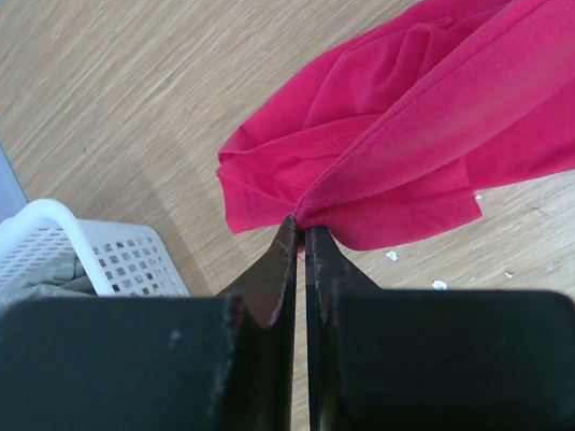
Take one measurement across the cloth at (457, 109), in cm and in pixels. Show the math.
True size ≈ 12.6 cm
Endpoints: (417, 4), (487, 187)
Size in the image = sqrt((487 - 417)^2 + (187 - 4)^2) = 196 px
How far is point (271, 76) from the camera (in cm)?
33.4
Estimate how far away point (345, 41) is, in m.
0.308
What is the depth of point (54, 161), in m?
0.442
